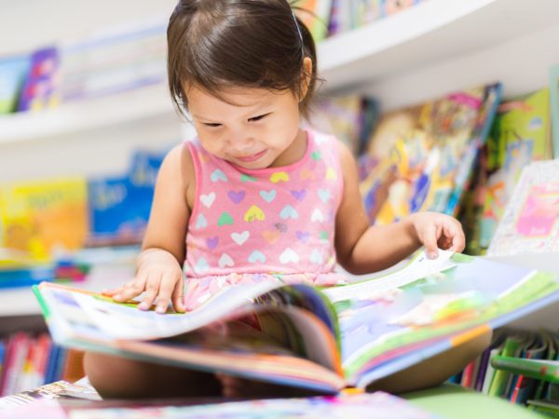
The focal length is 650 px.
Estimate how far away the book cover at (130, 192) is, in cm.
171.5
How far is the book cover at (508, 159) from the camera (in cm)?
99.4
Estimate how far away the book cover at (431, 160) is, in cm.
109.4
